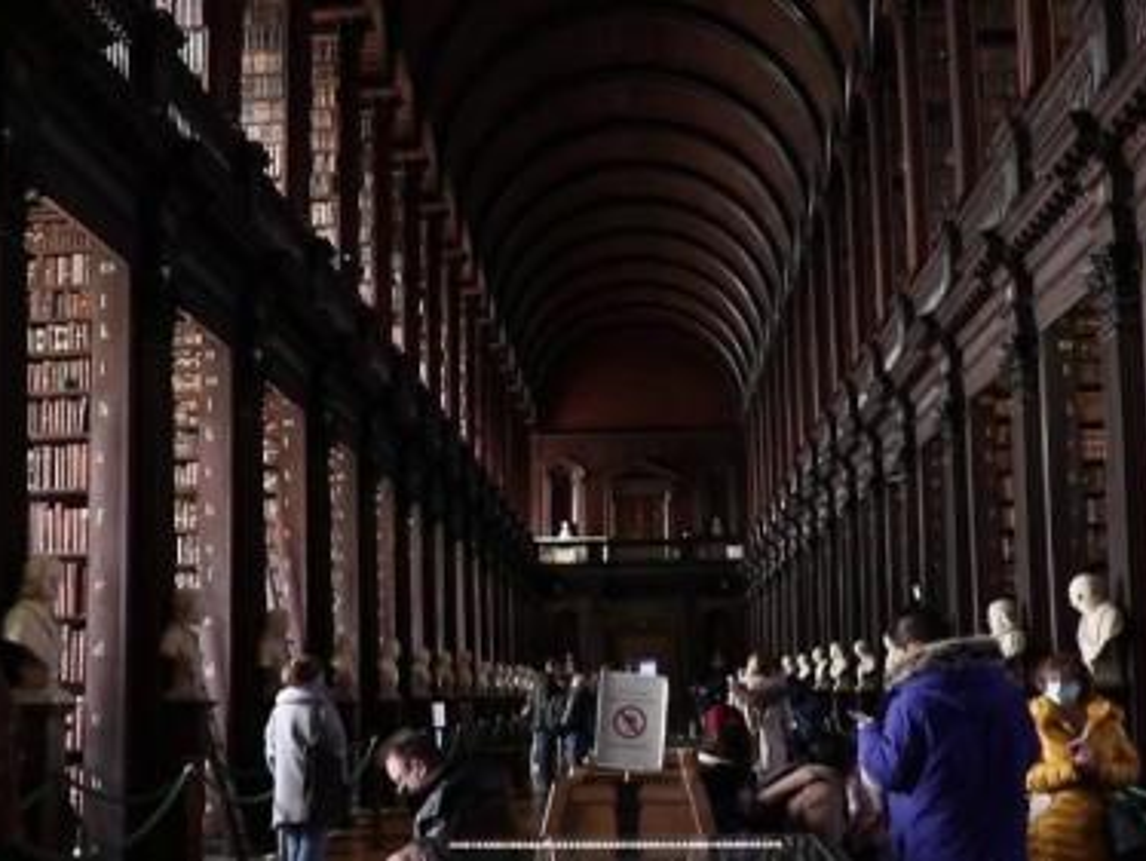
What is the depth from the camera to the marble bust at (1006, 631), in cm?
1147.3
